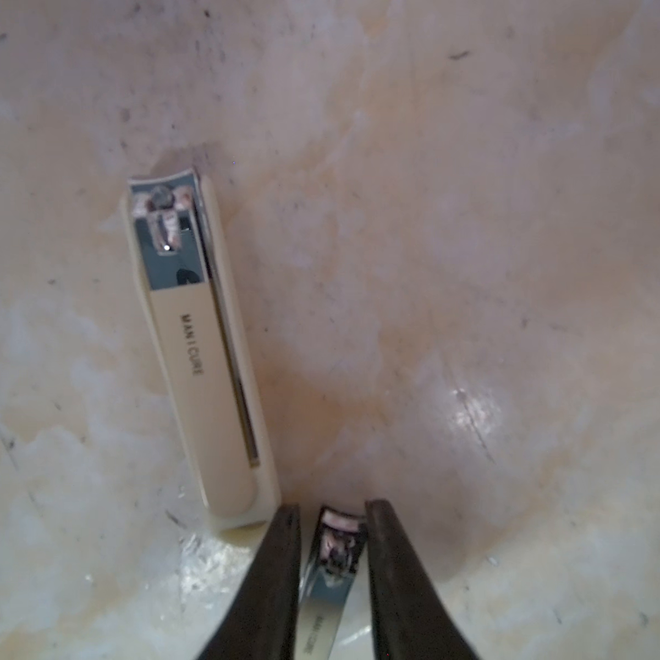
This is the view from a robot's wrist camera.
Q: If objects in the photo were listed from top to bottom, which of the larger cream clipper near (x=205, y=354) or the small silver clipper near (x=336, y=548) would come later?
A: the small silver clipper
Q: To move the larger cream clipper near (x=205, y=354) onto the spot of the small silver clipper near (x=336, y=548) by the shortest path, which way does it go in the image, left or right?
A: right
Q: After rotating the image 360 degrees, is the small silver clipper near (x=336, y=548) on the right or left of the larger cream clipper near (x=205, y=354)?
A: right
